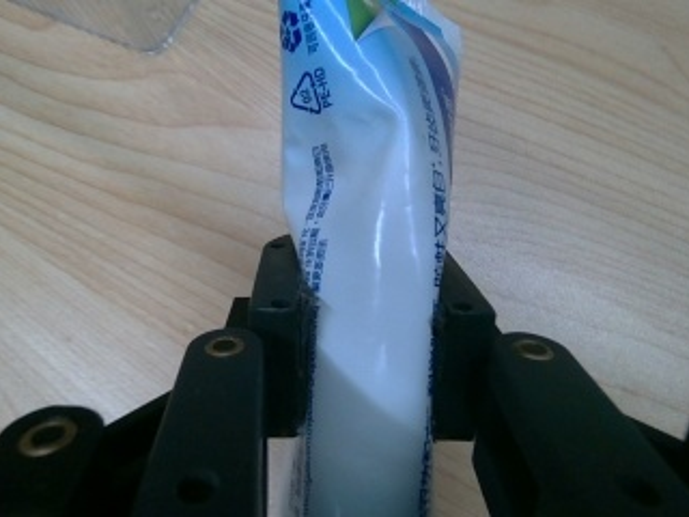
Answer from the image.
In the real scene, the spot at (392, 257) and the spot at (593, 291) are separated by 0.109m, point to point.
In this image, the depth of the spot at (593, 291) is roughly 0.153m.
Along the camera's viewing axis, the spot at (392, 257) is 0.071m out.
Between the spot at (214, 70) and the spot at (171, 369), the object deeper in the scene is the spot at (214, 70).
